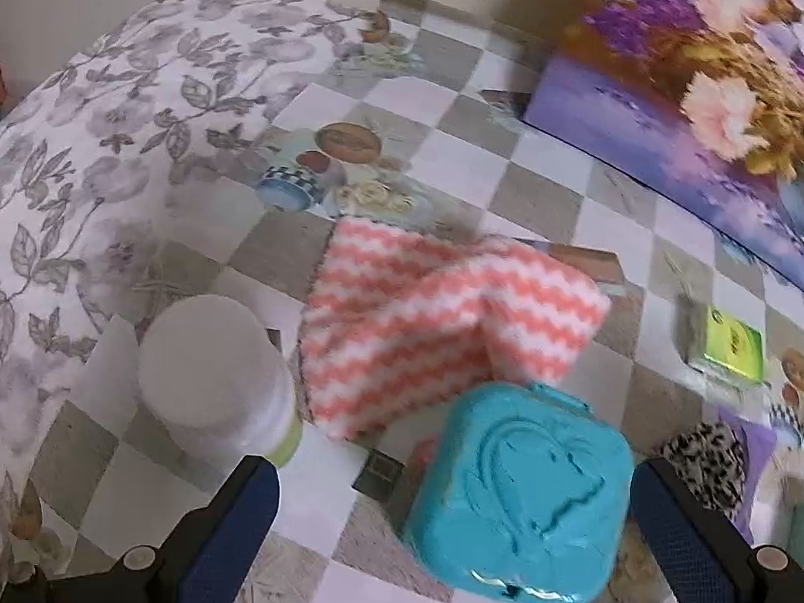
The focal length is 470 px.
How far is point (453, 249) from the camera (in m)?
0.306
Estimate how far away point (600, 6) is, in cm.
28.9
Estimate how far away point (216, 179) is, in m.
0.291
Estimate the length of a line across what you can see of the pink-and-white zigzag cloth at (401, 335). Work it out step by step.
Physical span: about 15.7 cm
Endpoints: (302, 322), (576, 358)
Apparent span = sqrt((576 - 302)^2 + (358 - 322)^2) = 276 px
